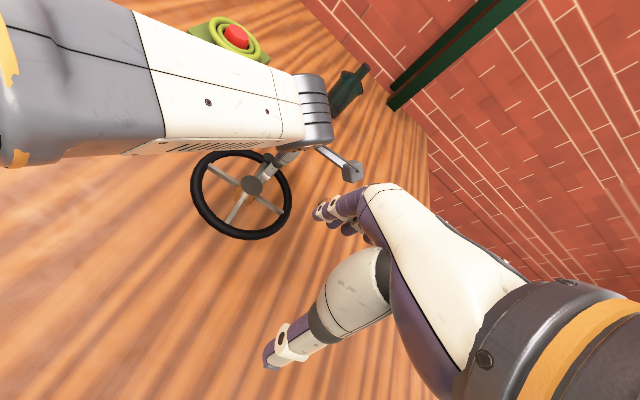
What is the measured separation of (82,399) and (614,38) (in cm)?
177.7

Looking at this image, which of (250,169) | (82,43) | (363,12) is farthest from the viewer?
(363,12)

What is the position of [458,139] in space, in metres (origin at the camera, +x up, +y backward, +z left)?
(0.356, -1.368, -0.816)

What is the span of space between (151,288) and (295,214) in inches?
11.03

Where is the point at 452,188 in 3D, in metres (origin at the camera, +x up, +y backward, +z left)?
(0.080, -1.625, -0.927)

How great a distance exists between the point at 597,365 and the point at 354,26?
138.5cm

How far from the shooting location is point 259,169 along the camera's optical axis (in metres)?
0.403

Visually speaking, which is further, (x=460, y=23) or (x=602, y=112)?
(x=602, y=112)

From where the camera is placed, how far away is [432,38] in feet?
3.505

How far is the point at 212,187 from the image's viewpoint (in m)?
0.430

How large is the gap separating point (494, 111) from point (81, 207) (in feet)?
5.235

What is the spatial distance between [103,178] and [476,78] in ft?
4.760

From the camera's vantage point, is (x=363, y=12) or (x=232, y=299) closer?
(x=232, y=299)

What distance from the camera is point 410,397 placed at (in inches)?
19.45

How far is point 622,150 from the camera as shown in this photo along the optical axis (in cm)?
117.8

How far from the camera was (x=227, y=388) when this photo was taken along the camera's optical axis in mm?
321

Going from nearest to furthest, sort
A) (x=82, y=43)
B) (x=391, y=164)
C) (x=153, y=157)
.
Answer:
(x=82, y=43)
(x=153, y=157)
(x=391, y=164)

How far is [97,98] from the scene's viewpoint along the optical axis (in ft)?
0.285

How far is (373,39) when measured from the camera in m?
1.133

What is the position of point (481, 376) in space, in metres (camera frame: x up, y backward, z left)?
(-0.040, -0.052, -0.036)

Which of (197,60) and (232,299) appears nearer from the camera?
(197,60)

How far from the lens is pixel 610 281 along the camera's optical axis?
1.840 metres

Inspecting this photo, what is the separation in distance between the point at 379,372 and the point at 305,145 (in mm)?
492
